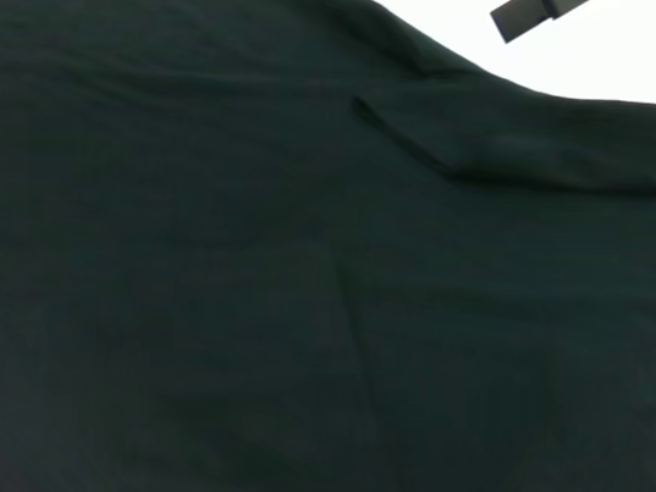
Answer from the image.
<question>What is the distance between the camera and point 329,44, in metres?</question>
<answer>The depth is 0.570 metres.</answer>
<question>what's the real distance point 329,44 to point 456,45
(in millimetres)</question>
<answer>Best guess: 106 millimetres.</answer>
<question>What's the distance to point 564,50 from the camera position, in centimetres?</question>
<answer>Point 564,50 sits about 61.4 centimetres away.</answer>
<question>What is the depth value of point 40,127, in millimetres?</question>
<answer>Around 454 millimetres.</answer>
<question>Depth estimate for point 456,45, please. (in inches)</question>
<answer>About 23.7 inches.</answer>
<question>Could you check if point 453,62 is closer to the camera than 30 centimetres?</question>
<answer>No</answer>
